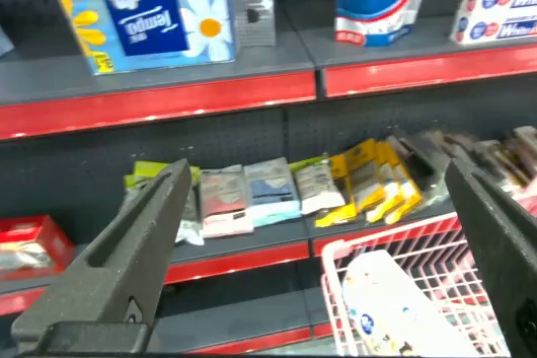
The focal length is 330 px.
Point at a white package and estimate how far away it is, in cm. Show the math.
Position in the image: (322, 197)
Endpoints: (299, 193), (333, 182)
Size in pixels = sqrt((333 - 299)^2 + (193 - 182)^2) = 36 px
Physical size ≈ 8.9 cm
Depth = focal length * physical size / size in pixels = 330 * 8.9 / 36 = 81.6 cm
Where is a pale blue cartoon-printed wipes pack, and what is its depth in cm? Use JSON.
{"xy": [137, 34], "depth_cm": 43.6}
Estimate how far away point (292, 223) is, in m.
0.78
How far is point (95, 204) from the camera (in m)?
0.88
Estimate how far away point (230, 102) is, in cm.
45.3
